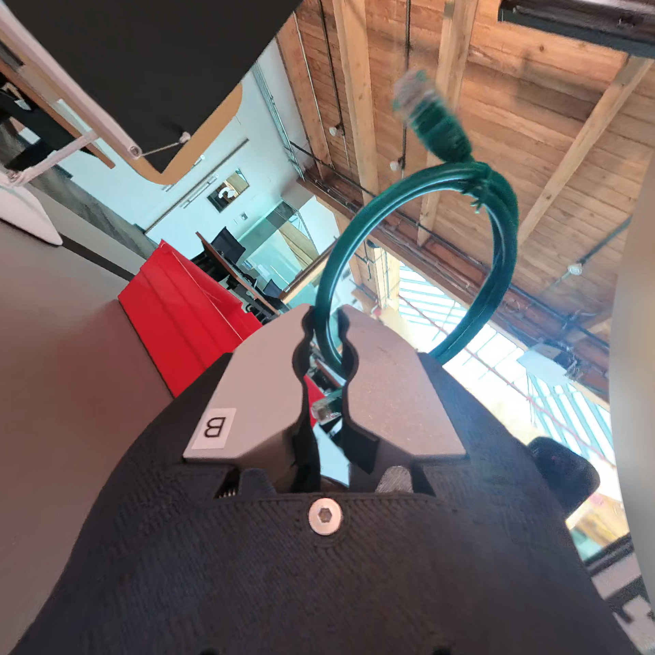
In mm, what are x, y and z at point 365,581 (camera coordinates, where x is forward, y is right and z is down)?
(42, 6, 39)

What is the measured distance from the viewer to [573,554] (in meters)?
0.048

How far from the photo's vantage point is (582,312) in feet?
11.252

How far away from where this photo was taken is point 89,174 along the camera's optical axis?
3.620 metres

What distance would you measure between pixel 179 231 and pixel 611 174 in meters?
5.635

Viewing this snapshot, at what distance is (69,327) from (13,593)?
8.54 inches

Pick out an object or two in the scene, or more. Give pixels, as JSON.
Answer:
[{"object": "cable", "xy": [418, 248]}]

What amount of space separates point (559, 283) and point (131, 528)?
14.589ft

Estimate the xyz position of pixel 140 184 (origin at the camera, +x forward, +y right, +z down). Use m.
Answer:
(4.079, -2.772, -2.124)

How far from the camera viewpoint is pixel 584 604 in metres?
0.043

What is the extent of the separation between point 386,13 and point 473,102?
1.179 meters

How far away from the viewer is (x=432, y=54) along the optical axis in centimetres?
255.8

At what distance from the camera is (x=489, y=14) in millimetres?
2050

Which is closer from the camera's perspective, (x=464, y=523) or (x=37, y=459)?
(x=464, y=523)

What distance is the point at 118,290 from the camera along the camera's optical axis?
0.407 metres

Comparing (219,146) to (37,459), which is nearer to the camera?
(37,459)

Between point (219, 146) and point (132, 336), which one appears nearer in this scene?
point (132, 336)

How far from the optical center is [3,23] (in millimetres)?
251
